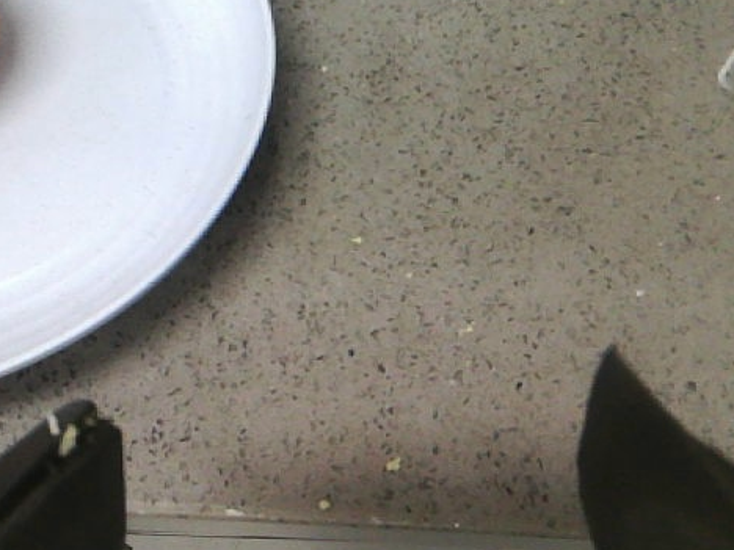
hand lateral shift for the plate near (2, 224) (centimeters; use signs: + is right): -11
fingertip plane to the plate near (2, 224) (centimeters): 14
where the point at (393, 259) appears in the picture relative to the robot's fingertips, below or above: above
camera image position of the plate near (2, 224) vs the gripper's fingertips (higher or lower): higher
